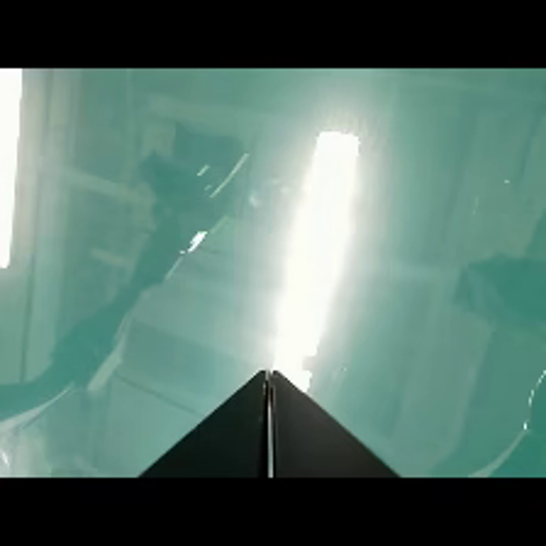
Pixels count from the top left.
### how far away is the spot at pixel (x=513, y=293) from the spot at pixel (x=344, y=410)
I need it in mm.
120

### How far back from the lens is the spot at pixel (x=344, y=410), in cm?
35.0

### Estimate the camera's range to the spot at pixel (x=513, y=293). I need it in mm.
293

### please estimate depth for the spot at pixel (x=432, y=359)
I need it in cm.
31.9

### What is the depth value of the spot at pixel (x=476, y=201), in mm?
294

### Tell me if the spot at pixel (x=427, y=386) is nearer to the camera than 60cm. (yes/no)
Yes.

